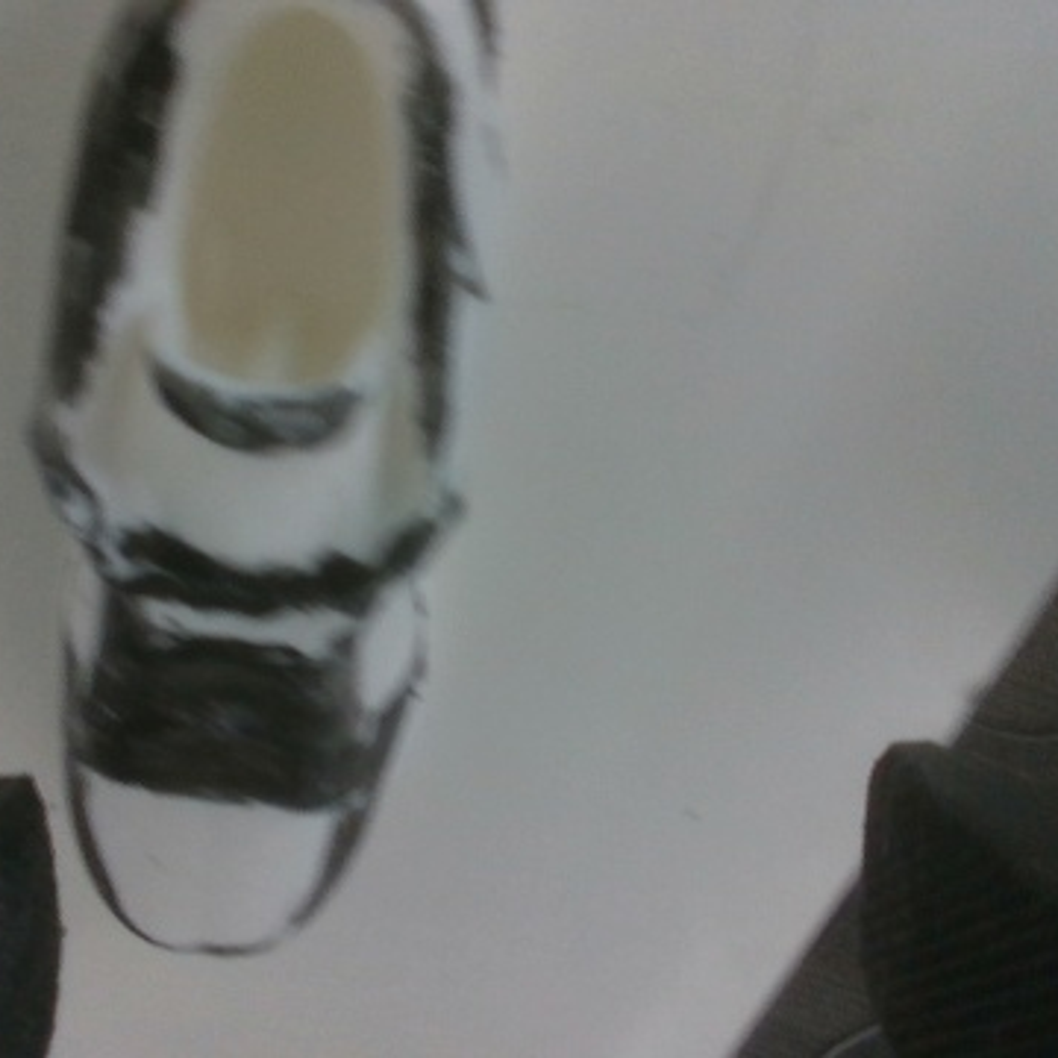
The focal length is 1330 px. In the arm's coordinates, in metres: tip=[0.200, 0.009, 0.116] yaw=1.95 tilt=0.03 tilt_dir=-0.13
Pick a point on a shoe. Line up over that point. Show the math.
Shoe: pixel (245, 612)
Where the gripper would land: (457, 472)
Error right in the picture: about -0.026 m
Error up in the picture: about 0.006 m (as if seen from straight overhead; perspective puts the point's pixel below the landing spot)
Picture right, in the arm's axes = (cos(yaw), sin(yaw)) = (cos(1.95), sin(1.95)) = (-0.370, 0.929)
Picture up, in the arm's axes = (-sin(yaw), cos(yaw)) = (-0.929, -0.370)
Move = error right * picture right + error up * picture up = -0.026 * (-0.370, 0.929) + 0.006 * (-0.929, -0.370) = (0.004, -0.026) m
Target = tip + move = (0.200, 0.009) + (0.004, -0.026) = (0.204, -0.017) m
Distance to move = sqrt(0.004^2 + (-0.026)^2) = 0.026 m
Lined up already (within 0.02 m)? 0.026 >= 0.02, so no
